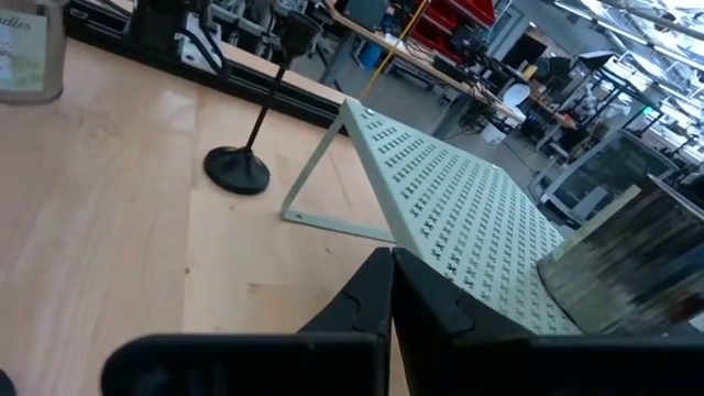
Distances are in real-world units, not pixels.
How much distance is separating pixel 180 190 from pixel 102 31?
24.4cm

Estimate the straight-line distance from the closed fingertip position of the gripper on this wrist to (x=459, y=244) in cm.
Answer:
11.5

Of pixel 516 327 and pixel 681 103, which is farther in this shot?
pixel 681 103

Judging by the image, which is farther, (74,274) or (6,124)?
(6,124)

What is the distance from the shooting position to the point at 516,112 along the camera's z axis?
3.067m

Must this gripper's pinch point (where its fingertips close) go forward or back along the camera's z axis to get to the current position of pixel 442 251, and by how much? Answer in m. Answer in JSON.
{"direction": "forward", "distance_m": 0.086}

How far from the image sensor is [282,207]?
0.363 m

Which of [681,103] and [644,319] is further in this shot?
[681,103]

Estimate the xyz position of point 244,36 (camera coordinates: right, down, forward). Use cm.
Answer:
(-60.3, -89.8, 193.8)

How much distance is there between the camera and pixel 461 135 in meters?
3.490

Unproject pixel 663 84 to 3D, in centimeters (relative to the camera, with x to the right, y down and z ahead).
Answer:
(328.2, -124.8, 376.1)

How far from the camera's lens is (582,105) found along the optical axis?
3.908 meters

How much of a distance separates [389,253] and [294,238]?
25.7 centimetres

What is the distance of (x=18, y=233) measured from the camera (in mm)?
219

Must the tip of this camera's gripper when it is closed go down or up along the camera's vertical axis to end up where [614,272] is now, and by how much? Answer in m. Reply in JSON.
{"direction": "down", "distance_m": 0.023}

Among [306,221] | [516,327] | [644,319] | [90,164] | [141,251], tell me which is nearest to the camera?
[516,327]

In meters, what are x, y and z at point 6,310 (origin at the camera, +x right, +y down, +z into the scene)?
(-0.186, 0.058, 0.189)

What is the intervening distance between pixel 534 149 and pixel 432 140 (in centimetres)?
424.9

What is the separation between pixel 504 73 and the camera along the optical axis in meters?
3.603

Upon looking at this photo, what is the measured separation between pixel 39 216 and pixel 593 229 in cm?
35.9

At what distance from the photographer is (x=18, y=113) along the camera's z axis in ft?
0.928

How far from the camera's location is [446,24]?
437.1 centimetres

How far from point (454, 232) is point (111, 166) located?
0.277 m

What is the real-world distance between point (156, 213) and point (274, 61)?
6.417ft

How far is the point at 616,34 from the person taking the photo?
3.882 metres

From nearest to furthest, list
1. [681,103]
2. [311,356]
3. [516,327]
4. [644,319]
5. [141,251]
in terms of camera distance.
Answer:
[311,356], [516,327], [644,319], [141,251], [681,103]

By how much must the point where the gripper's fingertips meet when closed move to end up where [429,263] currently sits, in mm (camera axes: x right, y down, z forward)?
(27, 13, 70)
